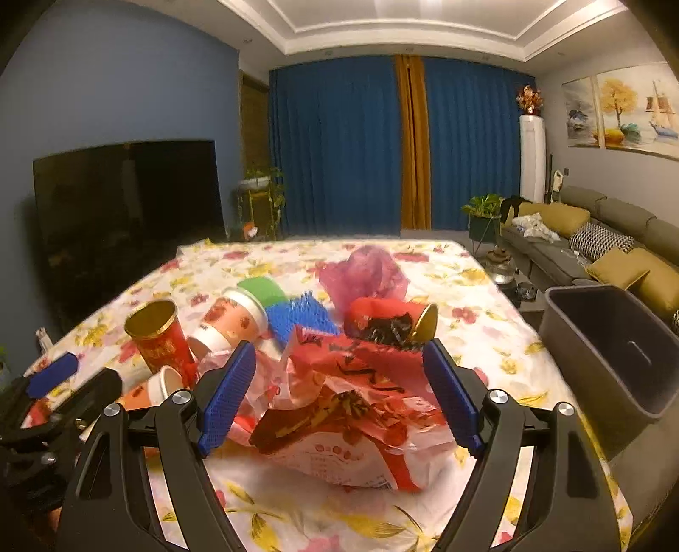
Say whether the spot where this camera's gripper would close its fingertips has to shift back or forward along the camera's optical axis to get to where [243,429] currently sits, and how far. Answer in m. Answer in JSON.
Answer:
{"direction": "forward", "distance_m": 0.032}

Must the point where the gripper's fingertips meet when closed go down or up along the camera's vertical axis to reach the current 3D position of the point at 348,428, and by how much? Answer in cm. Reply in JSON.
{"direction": "down", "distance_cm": 4.3}

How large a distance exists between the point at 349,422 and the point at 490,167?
3.534 metres

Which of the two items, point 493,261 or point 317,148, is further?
point 317,148

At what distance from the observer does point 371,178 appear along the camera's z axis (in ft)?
10.104

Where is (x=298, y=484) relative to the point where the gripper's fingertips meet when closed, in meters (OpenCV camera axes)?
(-0.030, 0.114, 0.018)

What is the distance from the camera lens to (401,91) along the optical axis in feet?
8.401

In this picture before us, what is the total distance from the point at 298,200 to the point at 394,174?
4.188ft

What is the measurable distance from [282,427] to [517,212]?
2.983 m

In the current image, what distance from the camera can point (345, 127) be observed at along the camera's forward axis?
287.2cm

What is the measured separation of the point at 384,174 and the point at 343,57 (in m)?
1.714

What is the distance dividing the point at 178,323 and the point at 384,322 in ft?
0.696

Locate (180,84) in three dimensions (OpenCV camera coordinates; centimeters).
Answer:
(-117.6, -144.5, 129.0)

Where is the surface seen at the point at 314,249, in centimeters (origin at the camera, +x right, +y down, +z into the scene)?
(-5.8, -6.8, 63.8)

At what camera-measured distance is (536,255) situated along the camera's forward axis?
1.605 m

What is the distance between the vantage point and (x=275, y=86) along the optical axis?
9.019 ft

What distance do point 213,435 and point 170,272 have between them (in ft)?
2.095

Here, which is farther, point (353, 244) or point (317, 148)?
point (317, 148)

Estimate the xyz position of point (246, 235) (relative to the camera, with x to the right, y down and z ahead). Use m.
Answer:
(-0.742, -0.350, 2.035)

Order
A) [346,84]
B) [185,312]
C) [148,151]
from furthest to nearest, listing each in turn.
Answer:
[346,84]
[148,151]
[185,312]

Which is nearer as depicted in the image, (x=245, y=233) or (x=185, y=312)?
(x=185, y=312)

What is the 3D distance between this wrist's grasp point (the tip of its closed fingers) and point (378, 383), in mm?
32

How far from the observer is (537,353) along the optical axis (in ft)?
0.780

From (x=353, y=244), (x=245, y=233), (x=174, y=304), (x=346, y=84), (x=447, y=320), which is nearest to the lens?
(x=174, y=304)

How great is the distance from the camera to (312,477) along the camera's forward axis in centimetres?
15.3

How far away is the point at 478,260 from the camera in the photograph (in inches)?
41.01

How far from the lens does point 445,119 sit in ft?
8.539
